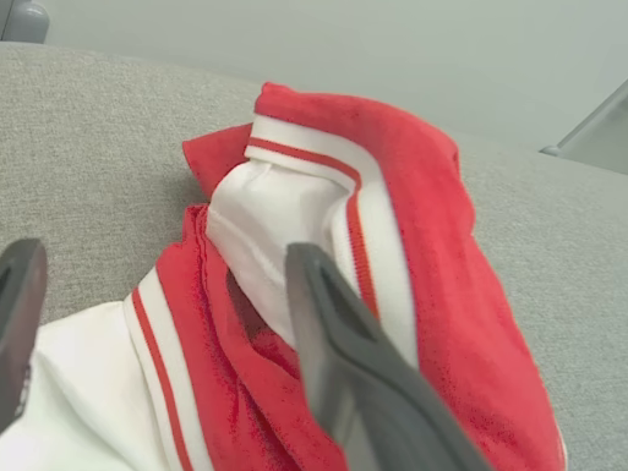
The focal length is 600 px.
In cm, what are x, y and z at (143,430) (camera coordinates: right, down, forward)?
(-5.4, 6.3, 19.0)

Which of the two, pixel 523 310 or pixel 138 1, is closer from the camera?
pixel 523 310

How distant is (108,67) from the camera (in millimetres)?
347

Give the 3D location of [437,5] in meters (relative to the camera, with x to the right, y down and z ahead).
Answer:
(0.148, -0.285, 0.796)

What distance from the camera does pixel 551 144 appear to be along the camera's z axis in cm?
117.0

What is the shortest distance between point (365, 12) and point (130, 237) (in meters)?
0.59

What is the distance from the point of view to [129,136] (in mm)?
301

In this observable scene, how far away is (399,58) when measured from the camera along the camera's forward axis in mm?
843

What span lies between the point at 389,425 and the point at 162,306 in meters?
0.15

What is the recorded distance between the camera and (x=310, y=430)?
7.06 inches

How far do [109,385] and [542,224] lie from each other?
385 millimetres

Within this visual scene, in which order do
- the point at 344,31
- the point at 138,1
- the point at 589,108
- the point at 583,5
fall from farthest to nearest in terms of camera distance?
the point at 589,108, the point at 583,5, the point at 344,31, the point at 138,1

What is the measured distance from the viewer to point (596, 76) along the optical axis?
1.05 m

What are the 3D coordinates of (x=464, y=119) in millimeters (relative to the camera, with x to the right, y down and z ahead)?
(222, -179, 1010)

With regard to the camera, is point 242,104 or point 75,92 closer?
point 75,92

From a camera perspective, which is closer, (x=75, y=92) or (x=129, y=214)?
(x=129, y=214)

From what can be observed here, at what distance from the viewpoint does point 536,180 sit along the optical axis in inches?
22.39

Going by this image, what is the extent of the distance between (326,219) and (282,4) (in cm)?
55.9

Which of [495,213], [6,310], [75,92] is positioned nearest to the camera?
[6,310]

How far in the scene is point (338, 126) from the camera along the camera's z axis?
205mm

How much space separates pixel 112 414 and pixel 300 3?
611 millimetres

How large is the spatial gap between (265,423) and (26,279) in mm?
114

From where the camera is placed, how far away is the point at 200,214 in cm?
24.6
